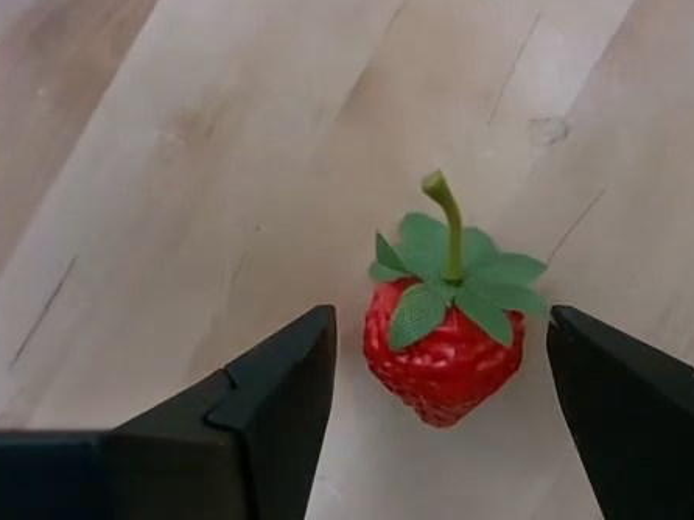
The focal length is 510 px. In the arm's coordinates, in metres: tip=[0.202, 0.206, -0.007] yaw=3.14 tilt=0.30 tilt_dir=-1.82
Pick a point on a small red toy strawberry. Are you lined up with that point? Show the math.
Small red toy strawberry: pixel (453, 301)
Where the gripper would land: (452, 332)
Error right in the image ~ -0.002 m
Error up in the image ~ 0.010 m
Image right, in the arm's axes = (cos(yaw), sin(yaw)) = (cos(3.14), sin(3.14)) = (-1.000, 0.002)
Image up, in the arm's axes = (-sin(yaw), cos(yaw)) = (-0.002, -1.000)
Move = error right * image right + error up * image up = -0.002 * (-1.000, 0.002) + 0.010 * (-0.002, -1.000) = (0.002, -0.010) m
Target = tip + move = (0.202, 0.206) + (0.002, -0.010) = (0.204, 0.196) m
Length of the move = sqrt(0.002**2 + (-0.010)**2) = 0.010 m
Lined up (within 0.02 m)? 0.010 < 0.02, so yes
